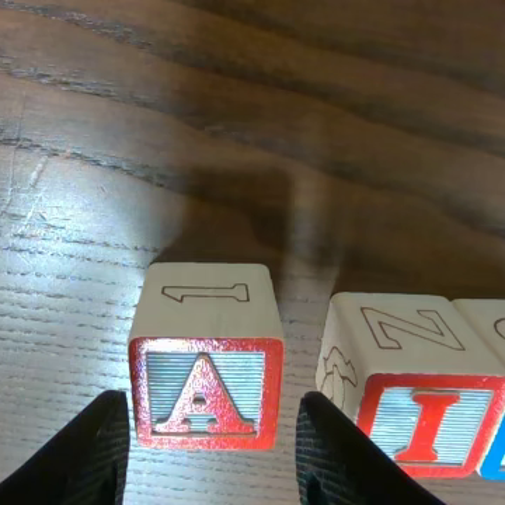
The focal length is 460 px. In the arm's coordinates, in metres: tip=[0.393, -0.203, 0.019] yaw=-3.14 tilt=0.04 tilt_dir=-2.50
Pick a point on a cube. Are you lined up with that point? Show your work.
Cube: at (206, 331)
Going straight down, the gripper lands at: (203, 414)
Offset right in the image ≈ 0.001 m
Offset up in the image ≈ 0.020 m
Image right, in the arm's axes = (cos(yaw), sin(yaw)) = (cos(-3.14), sin(-3.14)) = (-1.000, -0.002)
Image up, in the arm's axes = (-sin(yaw), cos(yaw)) = (0.002, -1.000)
Move = offset right × image right + offset up × image up = 0.001 × (-1.000, -0.002) + 0.020 × (0.002, -1.000) = (-0.001, -0.020) m
New position = tip + move = (0.393, -0.203) + (-0.001, -0.020) = (0.392, -0.223) m
Distance to move = √((-0.001)² + (-0.020)²) = 0.02002 m
Lined up (within 0.02 m)? 0.02002 ≥ 0.02, so no
